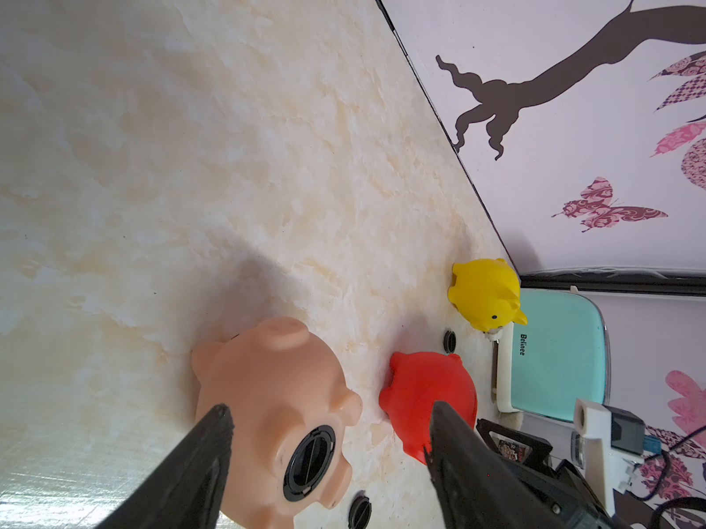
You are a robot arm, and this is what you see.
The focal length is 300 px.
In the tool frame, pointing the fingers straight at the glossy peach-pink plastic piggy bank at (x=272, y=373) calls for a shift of 3 cm to the left and 5 cm down.
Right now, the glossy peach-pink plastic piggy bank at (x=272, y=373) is 9 cm from the gripper tips.
